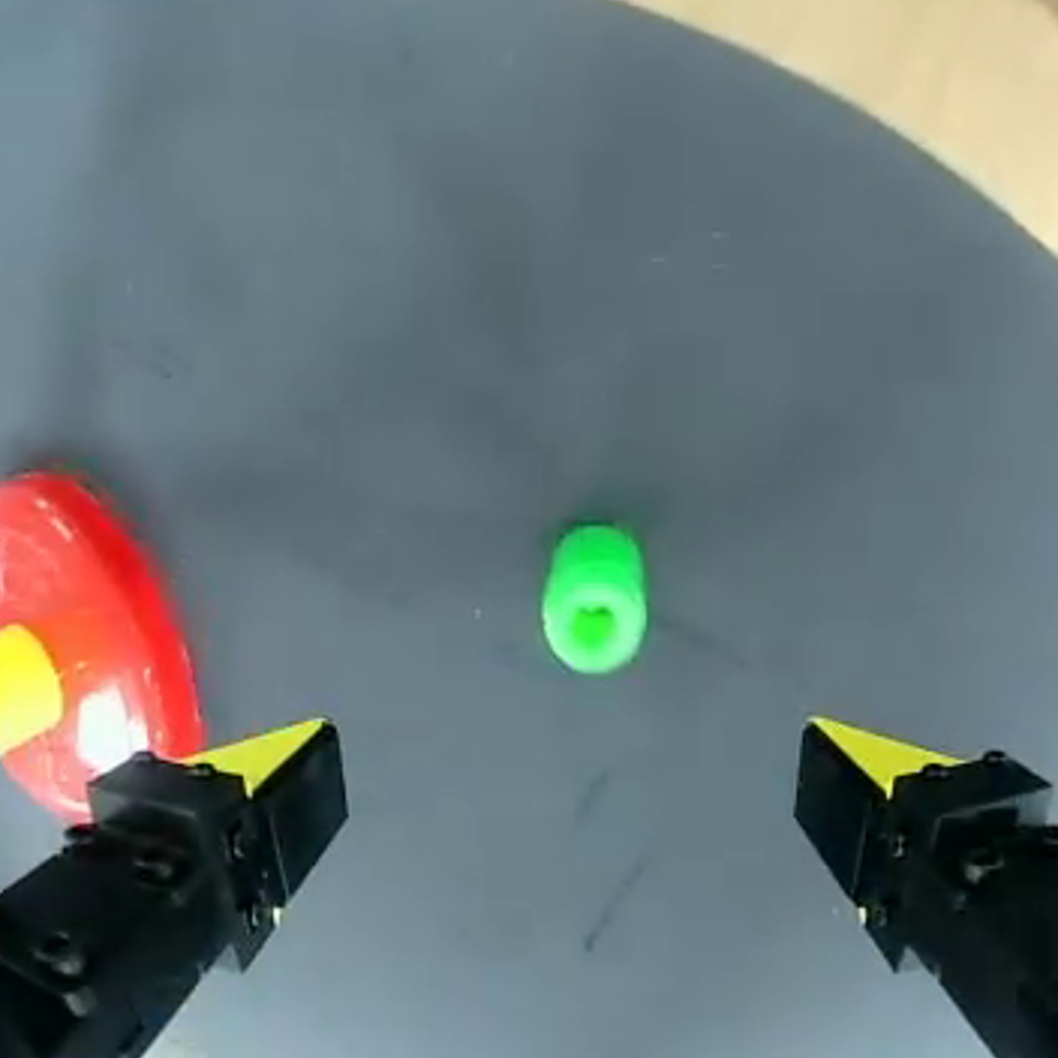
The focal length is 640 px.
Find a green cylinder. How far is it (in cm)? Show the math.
Pixel: (593, 599)
Edge pixels: (542, 599), (647, 599)
Span in the image = 647 - 542 = 105 px
Real span ≈ 2.4 cm
Distance = focal length · real span / span in the image = 640 · 2.4 / 105 = 14.6 cm
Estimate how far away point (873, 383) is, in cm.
18.2
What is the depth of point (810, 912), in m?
0.213
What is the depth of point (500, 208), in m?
0.179
